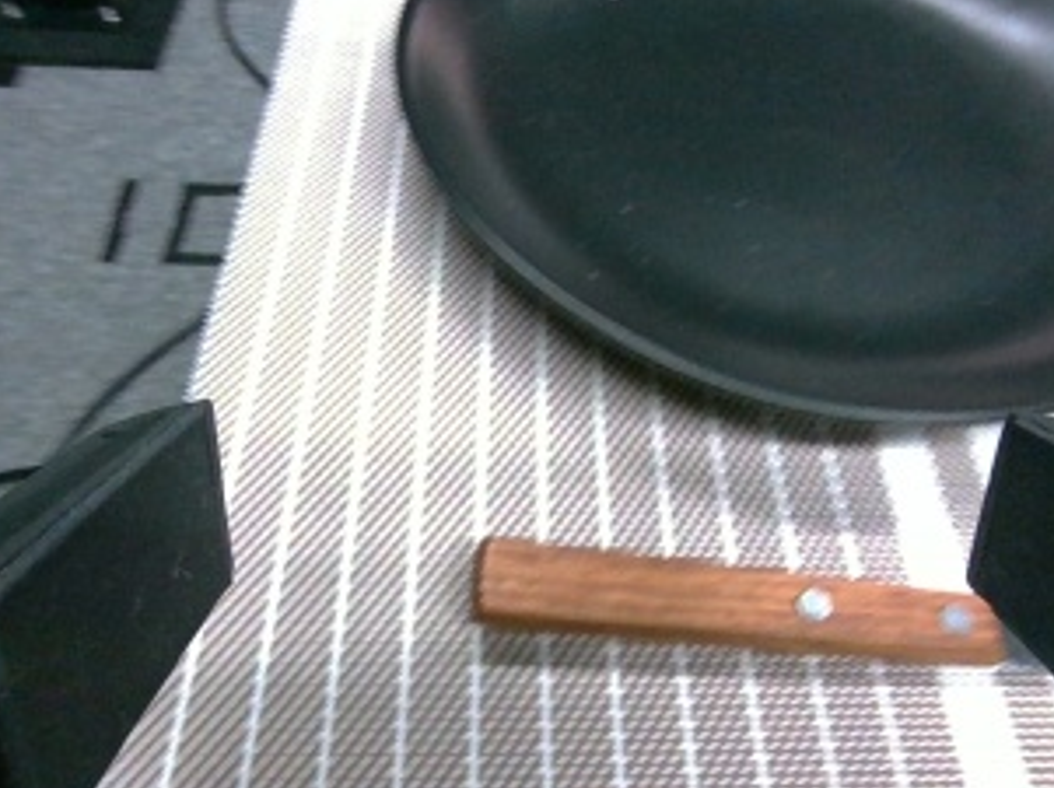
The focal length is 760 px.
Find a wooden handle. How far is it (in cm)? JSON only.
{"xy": [733, 604], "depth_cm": 13.7}
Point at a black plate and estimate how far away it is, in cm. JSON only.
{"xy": [817, 180], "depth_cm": 20.5}
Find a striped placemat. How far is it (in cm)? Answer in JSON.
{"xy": [383, 513], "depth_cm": 15.2}
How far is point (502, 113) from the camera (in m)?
0.20
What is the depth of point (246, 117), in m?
1.10
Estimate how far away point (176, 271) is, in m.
0.95
